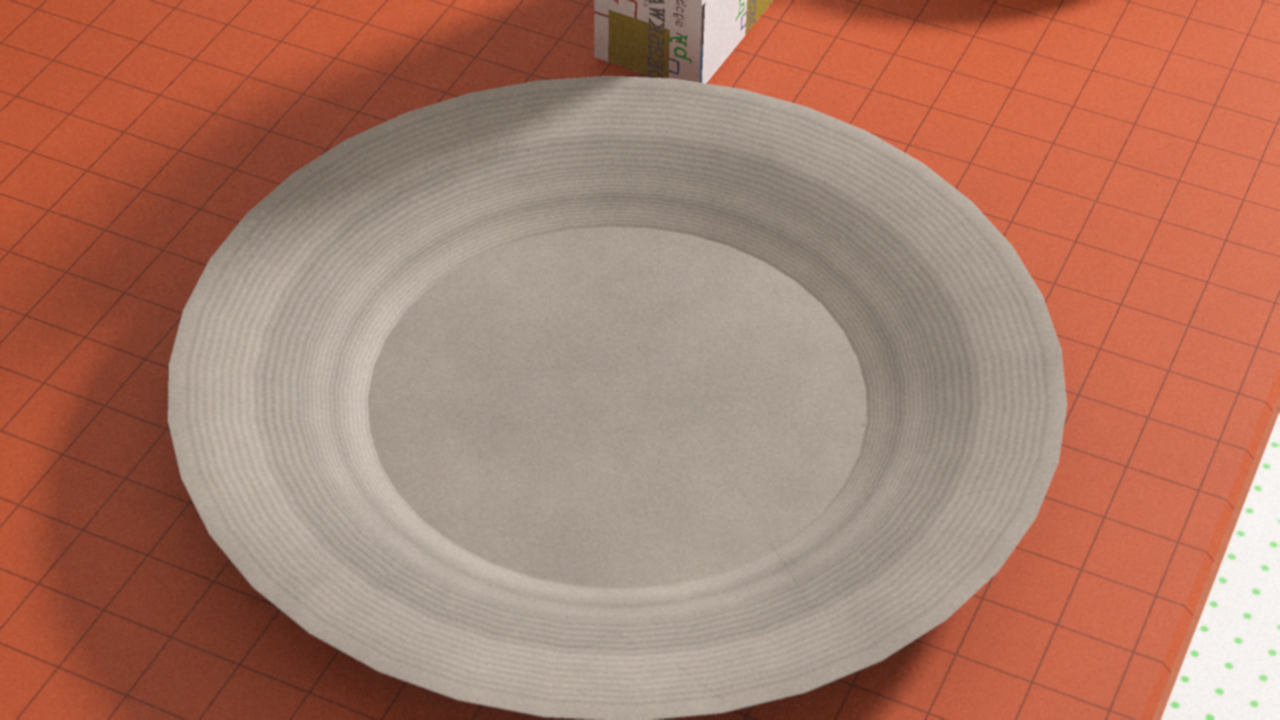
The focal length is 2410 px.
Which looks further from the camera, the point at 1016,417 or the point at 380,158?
the point at 380,158

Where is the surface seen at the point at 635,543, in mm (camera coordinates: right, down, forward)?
(-1, 36, 478)

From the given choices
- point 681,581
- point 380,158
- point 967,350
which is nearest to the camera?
point 681,581

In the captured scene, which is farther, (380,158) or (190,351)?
(380,158)

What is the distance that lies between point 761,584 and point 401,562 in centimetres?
7.0

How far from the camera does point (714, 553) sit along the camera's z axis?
1.564 feet

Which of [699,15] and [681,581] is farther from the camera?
[699,15]

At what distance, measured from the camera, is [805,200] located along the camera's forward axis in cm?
54.1

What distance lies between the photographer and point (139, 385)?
513 millimetres

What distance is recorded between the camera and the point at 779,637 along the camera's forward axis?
1.481ft

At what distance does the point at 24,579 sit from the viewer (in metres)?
0.475

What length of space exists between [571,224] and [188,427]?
4.15 inches

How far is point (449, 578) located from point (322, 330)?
0.242 ft

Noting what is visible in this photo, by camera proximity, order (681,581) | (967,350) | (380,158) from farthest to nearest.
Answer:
1. (380,158)
2. (967,350)
3. (681,581)

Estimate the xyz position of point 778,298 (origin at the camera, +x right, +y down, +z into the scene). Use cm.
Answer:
(3.0, -1.3, 52.8)

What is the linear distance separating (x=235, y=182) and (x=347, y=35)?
0.059 m

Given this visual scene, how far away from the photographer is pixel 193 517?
48.7 cm

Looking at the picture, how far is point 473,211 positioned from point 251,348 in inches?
2.57

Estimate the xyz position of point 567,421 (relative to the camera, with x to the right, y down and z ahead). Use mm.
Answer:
(-15, 13, 501)

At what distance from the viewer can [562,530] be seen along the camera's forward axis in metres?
0.480

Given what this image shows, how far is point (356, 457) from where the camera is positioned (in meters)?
0.491

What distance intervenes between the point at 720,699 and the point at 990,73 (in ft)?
0.702

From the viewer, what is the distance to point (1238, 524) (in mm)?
1340
